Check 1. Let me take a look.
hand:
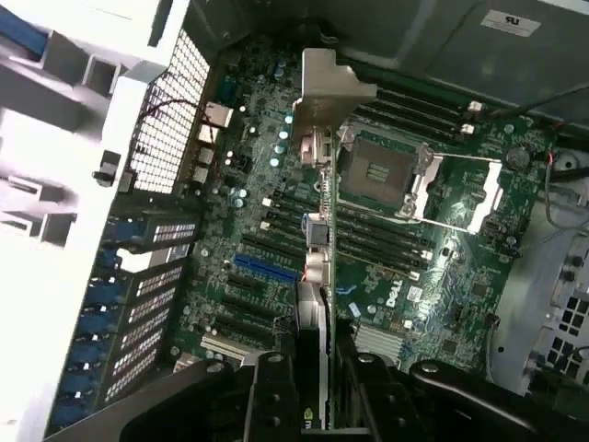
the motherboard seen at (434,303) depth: 333 mm
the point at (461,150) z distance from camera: 329 mm
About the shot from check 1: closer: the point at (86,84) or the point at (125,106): the point at (125,106)
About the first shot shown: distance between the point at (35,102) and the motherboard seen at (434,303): 395 mm
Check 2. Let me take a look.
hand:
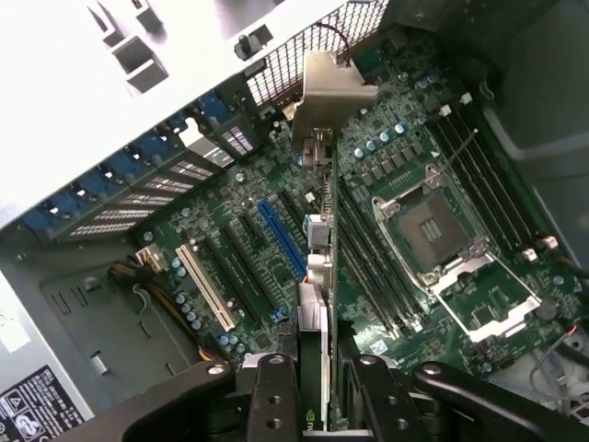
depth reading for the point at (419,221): 324 mm
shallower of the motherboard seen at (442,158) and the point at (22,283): the point at (22,283)
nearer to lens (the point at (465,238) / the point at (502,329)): the point at (502,329)
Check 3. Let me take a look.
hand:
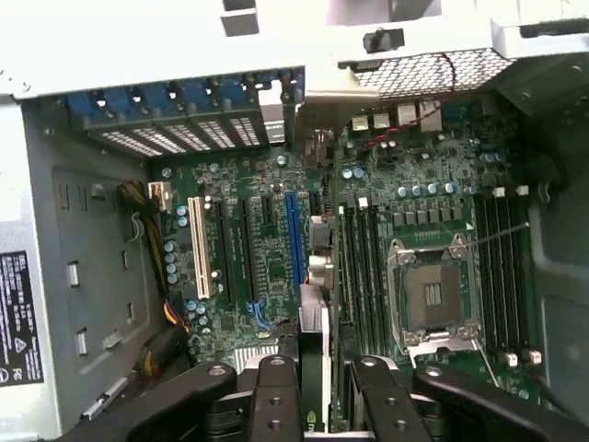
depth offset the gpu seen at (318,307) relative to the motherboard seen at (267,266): -175 mm
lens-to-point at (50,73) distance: 165 mm
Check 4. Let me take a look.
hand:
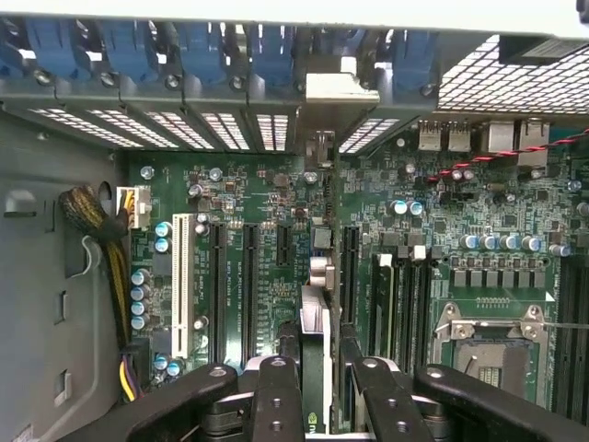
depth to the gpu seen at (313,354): 129 mm
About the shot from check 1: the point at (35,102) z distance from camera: 309 mm
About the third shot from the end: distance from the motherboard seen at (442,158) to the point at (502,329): 150 mm
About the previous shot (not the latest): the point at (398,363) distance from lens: 318 mm
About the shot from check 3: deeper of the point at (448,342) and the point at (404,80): the point at (448,342)
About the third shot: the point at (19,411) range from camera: 174 mm
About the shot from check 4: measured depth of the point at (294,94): 118 mm
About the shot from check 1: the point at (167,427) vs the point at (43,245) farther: the point at (43,245)
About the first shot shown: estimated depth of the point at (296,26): 309 mm
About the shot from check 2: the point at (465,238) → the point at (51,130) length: 402 mm
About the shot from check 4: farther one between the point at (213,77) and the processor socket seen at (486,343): the processor socket seen at (486,343)
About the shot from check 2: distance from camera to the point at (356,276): 326 mm
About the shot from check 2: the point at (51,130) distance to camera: 348 mm
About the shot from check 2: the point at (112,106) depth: 347 mm
